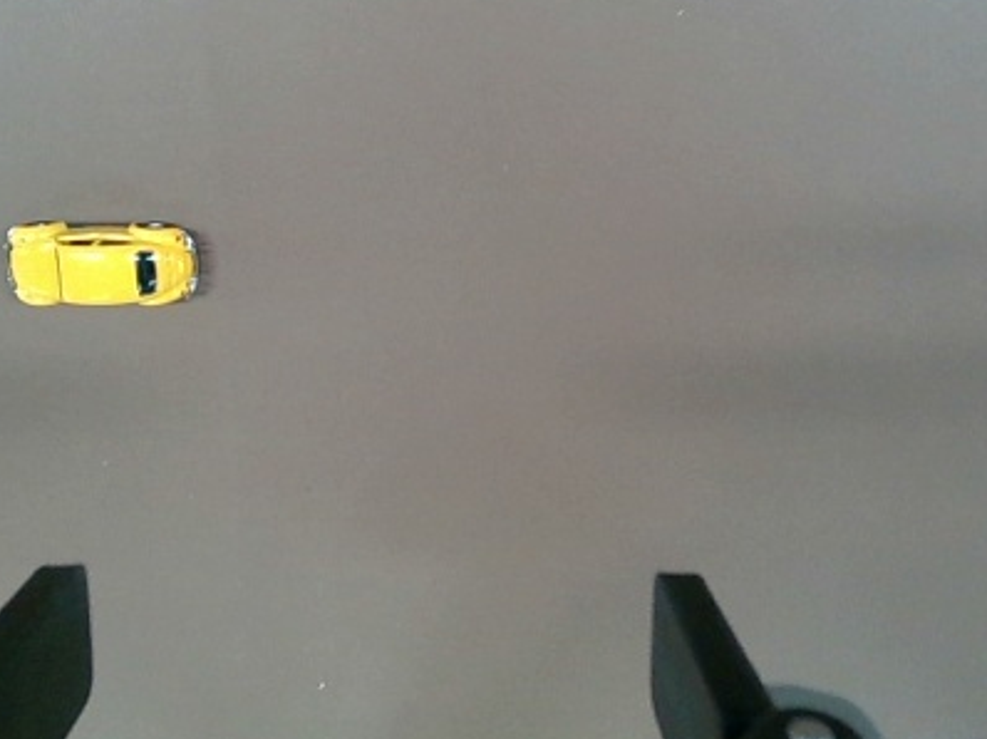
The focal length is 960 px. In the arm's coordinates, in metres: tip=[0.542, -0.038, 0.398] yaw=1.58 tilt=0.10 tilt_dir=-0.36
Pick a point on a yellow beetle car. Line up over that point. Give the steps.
Yellow beetle car: pixel (58, 264)
Where the gripper would land: (440, 206)
Error right in the picture ≈ -0.213 m
Error up in the picture ≈ -0.025 m
Picture right, in the arm's axes = (cos(yaw), sin(yaw)) = (cos(1.58), sin(1.58)) = (-0.009, 1.000)
Picture up, in the arm's axes = (-sin(yaw), cos(yaw)) = (-1.000, -0.009)
Move = error right · picture right + error up · picture up = -0.213 · (-0.009, 1.000) + (-0.025) · (-1.000, -0.009) = (0.027, -0.213) m
New position = tip + move = (0.542, -0.038) + (0.027, -0.213) = (0.569, -0.251) m
Length of the move = √(0.027² + (-0.213)²) = 0.215 m
Already lined up (within 0.02 m)? 0.215 ≥ 0.02, so no
